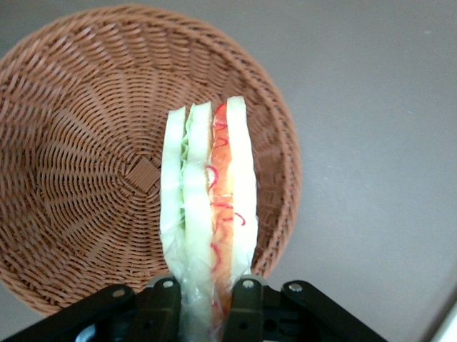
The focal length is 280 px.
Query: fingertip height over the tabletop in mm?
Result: 139
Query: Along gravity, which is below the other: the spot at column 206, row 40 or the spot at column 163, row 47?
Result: spot at column 163, row 47
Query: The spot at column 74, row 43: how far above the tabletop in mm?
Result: 44
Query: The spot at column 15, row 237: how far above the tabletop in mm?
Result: 36
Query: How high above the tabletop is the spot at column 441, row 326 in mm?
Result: 0
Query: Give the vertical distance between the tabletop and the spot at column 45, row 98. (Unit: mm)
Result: 22
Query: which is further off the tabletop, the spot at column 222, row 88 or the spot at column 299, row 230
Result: spot at column 222, row 88
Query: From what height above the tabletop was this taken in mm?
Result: 298
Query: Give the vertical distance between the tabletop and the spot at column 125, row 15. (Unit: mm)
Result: 58
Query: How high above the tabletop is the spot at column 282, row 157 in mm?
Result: 55
